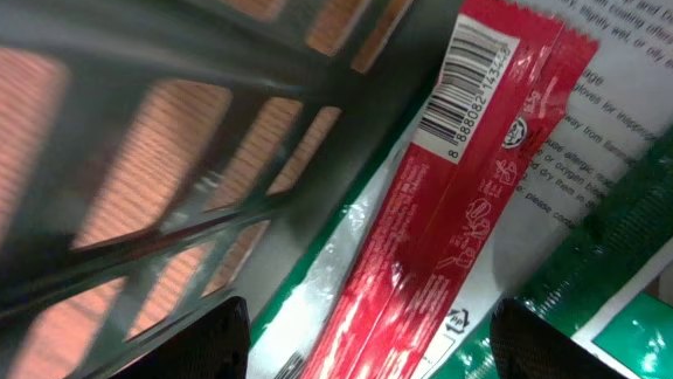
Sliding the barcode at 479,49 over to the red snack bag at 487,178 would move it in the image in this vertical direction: down.
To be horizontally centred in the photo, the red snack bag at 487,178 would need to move left.
